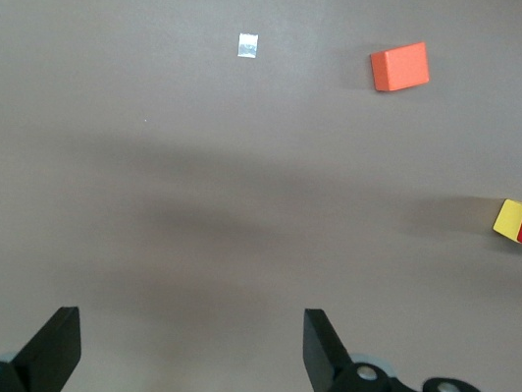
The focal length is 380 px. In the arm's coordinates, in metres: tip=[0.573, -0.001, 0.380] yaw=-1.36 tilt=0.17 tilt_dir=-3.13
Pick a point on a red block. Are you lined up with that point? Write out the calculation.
Red block: pixel (400, 68)
Spot straight below the gripper: (218, 149)
Offset right in the image ≈ 0.224 m
Offset up in the image ≈ 0.106 m
Image right, in the arm's axes = (cos(yaw), sin(yaw)) = (cos(-1.36), sin(-1.36)) = (0.209, -0.978)
Image up, in the arm's axes = (-sin(yaw), cos(yaw)) = (0.978, 0.209)
Move = offset right × image right + offset up × image up = 0.224 × (0.209, -0.978) + 0.106 × (0.978, 0.209) = (0.150, -0.197) m
New position = tip + move = (0.573, -0.001) + (0.150, -0.197) = (0.723, -0.198) m
Distance to move = √(0.150² + (-0.197)²) = 0.248 m
Lined up (within 0.02 m)? 0.248 ≥ 0.02, so no
